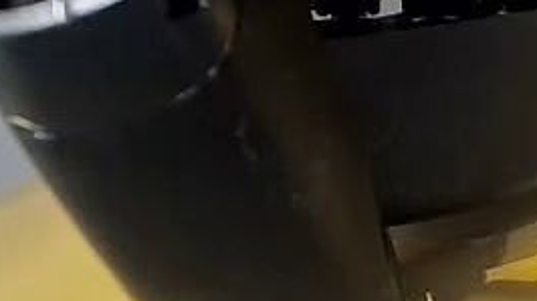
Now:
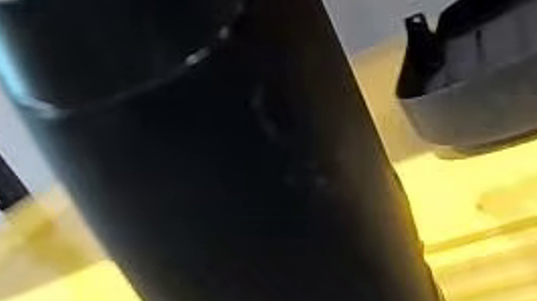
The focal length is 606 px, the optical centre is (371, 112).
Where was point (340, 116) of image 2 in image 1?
on the gripper
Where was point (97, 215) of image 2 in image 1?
on the gripper
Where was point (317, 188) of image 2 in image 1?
on the gripper
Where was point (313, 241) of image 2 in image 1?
on the gripper
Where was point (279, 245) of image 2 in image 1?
on the gripper
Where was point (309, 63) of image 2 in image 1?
on the gripper
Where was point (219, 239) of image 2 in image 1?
on the gripper
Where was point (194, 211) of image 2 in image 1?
on the gripper
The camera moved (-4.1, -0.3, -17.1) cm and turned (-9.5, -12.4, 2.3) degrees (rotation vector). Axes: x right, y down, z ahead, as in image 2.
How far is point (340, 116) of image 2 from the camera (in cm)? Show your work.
In image 1: it moves with the camera, so can't triangulate
Depth ≈ 6.9 cm
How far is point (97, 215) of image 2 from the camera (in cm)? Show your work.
In image 1: it moves with the camera, so can't triangulate
Depth ≈ 6.3 cm
